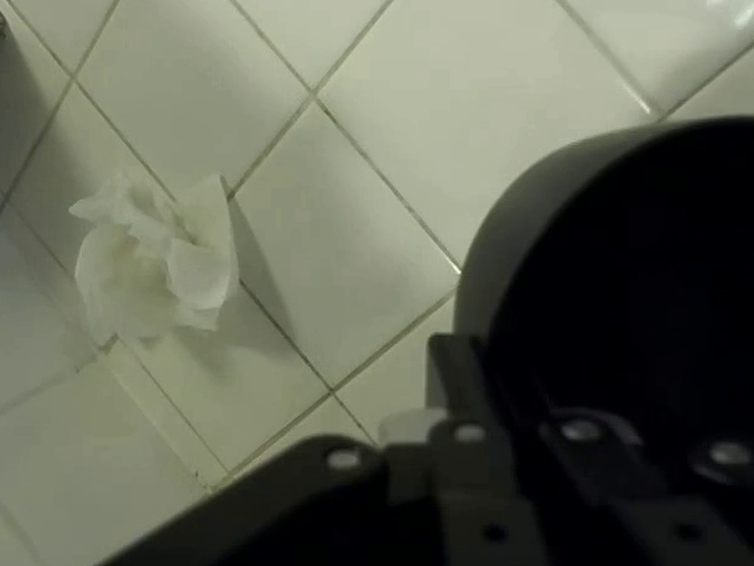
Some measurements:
Q: If the photo were rotated 360 degrees, which side would the crumpled tissue end up on, left or right?
A: left
Q: To drag the black cup away from the centre of the photo, which way should it be pulled, right or left?
A: right
Q: Suppose the black cup gets nudged to the left in the picture; would it end up more centred?
A: yes
